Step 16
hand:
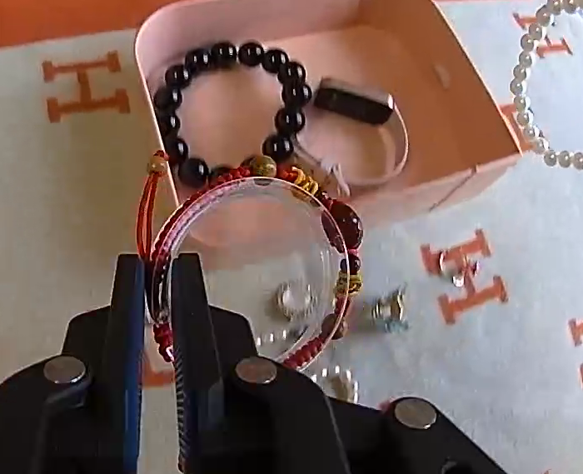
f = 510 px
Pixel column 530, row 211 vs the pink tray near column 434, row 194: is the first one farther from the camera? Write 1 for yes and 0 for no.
1
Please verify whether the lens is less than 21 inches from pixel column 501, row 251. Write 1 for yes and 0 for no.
1
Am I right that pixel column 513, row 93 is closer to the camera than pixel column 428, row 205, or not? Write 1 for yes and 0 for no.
0
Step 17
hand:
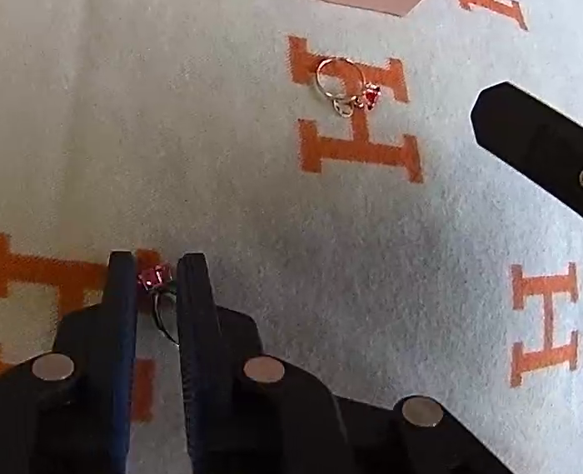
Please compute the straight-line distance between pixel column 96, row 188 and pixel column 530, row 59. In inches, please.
Straight line: 7.7 inches.
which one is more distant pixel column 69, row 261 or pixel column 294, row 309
Pixel column 294, row 309 is the farther one.
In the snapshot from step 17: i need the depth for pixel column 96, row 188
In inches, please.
5.0 inches from the camera.
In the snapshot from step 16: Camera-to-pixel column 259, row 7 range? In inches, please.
Close to 10.2 inches.
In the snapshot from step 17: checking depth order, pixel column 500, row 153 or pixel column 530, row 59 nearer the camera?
Pixel column 500, row 153 is closest.
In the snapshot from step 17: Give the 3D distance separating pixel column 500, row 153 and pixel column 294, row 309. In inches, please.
It comes to 2.8 inches.
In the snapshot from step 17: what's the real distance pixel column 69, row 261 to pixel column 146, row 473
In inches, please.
Just about 2.4 inches.
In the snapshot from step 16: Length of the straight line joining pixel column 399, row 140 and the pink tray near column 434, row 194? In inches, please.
roughly 1.8 inches
